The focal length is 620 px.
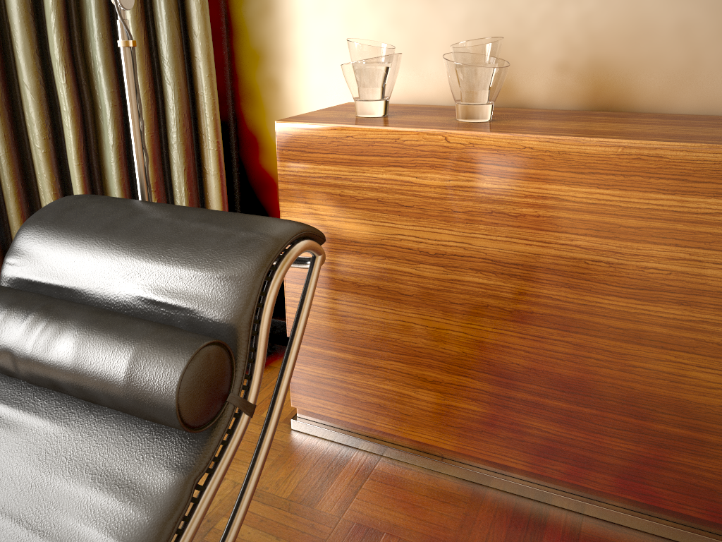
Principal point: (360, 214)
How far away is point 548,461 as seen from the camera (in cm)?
147

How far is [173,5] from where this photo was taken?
1.77 m

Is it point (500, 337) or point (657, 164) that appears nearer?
point (657, 164)

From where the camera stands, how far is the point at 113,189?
185 centimetres

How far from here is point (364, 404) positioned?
65.1 inches

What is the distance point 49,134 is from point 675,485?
6.01ft

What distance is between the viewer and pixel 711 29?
1.47 m

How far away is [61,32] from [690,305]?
169cm

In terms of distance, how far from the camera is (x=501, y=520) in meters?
1.46

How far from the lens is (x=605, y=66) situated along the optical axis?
5.22 ft

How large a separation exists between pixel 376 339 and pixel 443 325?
0.62ft

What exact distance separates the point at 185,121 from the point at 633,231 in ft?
4.15

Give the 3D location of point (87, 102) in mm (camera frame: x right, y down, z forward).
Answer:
(-808, -331, 1836)

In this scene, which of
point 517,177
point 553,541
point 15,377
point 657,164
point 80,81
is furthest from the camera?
point 80,81

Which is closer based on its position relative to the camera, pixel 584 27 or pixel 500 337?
pixel 500 337

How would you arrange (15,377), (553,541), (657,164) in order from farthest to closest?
(553,541)
(657,164)
(15,377)

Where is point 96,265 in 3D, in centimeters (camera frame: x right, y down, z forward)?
(-46, 9, 107)

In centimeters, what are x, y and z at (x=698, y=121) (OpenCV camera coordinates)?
(77, -21, 141)

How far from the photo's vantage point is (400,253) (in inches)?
58.5

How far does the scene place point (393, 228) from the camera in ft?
4.84

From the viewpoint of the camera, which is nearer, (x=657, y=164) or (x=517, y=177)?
(x=657, y=164)

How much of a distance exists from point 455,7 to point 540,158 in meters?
0.63

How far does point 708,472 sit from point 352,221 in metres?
0.94
